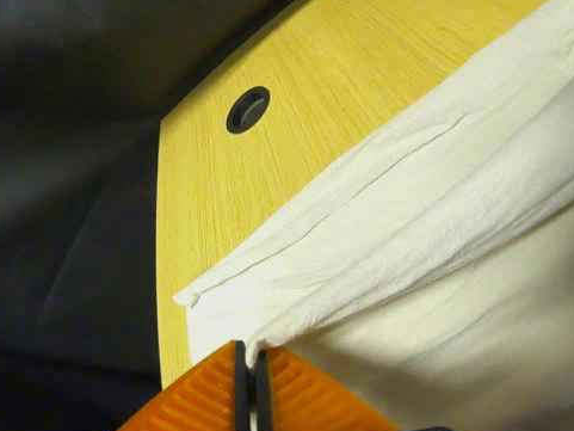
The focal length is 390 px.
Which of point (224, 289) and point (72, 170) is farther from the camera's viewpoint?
point (72, 170)

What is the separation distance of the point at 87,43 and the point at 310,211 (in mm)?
295

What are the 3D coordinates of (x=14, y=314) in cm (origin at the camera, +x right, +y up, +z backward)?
(-41.6, -19.0, -46.8)

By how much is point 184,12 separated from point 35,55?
16.0cm

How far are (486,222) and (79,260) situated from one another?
489mm

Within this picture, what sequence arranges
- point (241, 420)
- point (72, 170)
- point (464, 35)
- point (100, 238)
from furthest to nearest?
1. point (100, 238)
2. point (72, 170)
3. point (464, 35)
4. point (241, 420)

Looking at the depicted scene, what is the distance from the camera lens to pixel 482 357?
12.8 cm

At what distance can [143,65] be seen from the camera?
356mm

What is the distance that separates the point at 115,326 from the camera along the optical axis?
0.545 meters

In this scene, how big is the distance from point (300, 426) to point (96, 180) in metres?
0.427

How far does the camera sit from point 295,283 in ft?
0.663

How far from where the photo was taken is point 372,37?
256mm

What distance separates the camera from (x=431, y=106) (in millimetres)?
187

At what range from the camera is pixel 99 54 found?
0.320 m

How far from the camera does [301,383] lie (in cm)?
11.0

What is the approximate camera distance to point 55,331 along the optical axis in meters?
0.510

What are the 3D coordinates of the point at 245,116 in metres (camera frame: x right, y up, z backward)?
(-0.036, 0.098, -0.321)

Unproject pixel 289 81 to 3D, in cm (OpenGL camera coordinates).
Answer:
(0.3, 12.6, -30.0)

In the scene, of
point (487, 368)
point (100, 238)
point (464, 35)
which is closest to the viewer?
point (487, 368)

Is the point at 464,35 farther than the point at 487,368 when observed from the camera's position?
Yes

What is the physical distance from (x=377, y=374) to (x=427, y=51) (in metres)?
0.213

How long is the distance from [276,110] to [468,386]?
25.6 cm
